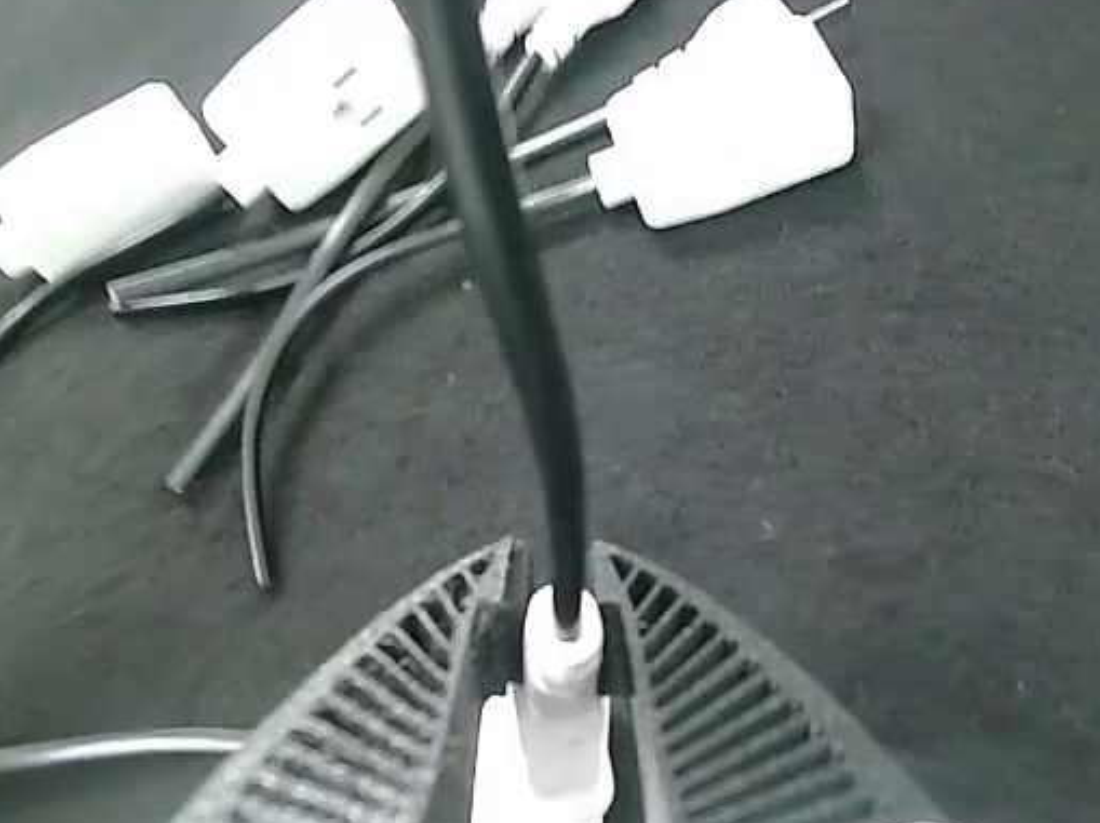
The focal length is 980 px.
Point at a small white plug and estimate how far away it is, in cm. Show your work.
Pixel: (115, 176)
Edge pixels: (61, 128), (123, 246)
Apparent span = √((123 - 61)² + (246 - 128)²) = 133 px
True span ≈ 2.9 cm
Depth = focal length · true span / apparent span = 980 · 2.9 / 133 = 21.4 cm
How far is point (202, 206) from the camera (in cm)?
22.7
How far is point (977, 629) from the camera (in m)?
0.168
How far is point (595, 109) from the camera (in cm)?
22.7
